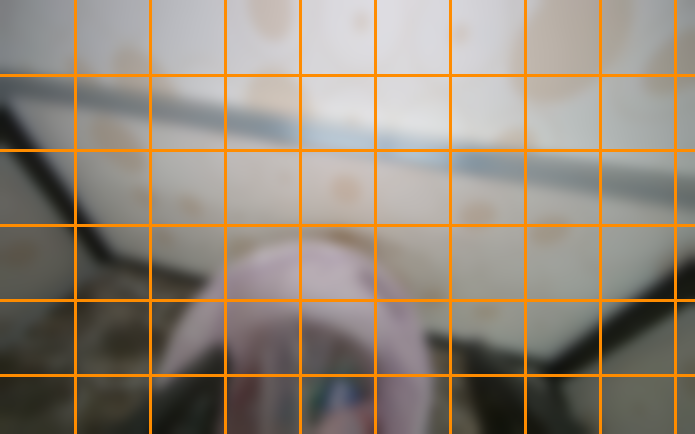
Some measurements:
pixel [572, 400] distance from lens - 53.5cm
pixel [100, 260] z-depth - 66.7cm
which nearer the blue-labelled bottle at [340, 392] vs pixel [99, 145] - the blue-labelled bottle at [340, 392]
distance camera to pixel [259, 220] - 51.6cm
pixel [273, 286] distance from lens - 37.1cm
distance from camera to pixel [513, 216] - 39.0cm
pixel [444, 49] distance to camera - 28.3cm
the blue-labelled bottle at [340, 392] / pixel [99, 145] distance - 62.1cm
